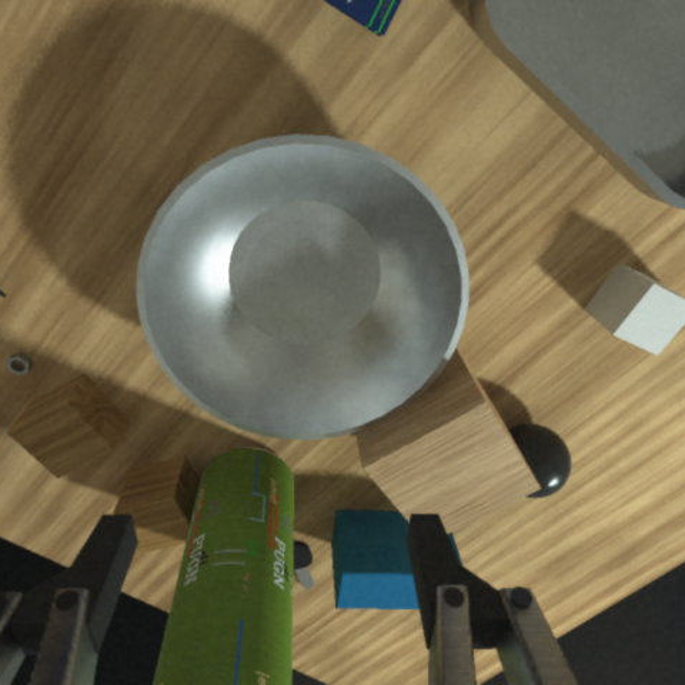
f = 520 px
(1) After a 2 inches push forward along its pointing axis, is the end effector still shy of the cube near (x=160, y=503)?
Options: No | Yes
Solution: Yes
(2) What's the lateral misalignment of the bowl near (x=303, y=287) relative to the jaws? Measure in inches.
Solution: right: 0.2 inches
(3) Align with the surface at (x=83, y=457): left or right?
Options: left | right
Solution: left
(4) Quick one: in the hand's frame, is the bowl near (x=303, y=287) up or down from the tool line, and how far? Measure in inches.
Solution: up: 0.6 inches
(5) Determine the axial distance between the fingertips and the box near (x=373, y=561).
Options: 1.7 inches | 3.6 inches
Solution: 3.6 inches
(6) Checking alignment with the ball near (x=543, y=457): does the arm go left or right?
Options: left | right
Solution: right
